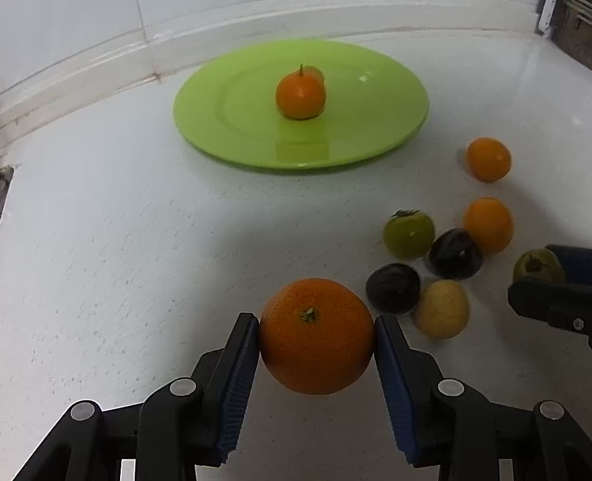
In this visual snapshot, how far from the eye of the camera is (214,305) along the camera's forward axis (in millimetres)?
181

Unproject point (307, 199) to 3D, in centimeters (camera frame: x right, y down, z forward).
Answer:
(0.8, -2.7, 22.5)

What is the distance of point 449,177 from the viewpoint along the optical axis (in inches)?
9.19

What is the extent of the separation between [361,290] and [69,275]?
0.19m

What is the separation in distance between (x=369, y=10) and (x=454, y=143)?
264mm

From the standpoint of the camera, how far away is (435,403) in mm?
72

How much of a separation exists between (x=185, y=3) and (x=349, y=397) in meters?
0.40

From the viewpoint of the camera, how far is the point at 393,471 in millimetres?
126

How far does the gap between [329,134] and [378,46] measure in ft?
0.71

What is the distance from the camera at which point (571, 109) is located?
31.0 centimetres

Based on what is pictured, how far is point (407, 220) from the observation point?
7.10 inches

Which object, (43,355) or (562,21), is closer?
(43,355)

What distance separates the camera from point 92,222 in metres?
0.22

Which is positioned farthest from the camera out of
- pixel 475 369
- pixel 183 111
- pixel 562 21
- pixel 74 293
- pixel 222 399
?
pixel 562 21

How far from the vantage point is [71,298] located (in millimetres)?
185

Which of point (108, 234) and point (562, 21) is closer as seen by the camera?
point (108, 234)

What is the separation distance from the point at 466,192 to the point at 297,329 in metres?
0.18

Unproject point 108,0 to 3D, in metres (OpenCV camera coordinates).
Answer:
(-0.207, -0.255, 0.268)

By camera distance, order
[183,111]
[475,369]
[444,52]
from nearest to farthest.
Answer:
[475,369] < [183,111] < [444,52]

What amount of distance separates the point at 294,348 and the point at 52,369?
15.6cm

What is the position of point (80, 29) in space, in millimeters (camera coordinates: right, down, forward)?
(-242, -229, 277)

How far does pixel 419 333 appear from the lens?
6.51 inches
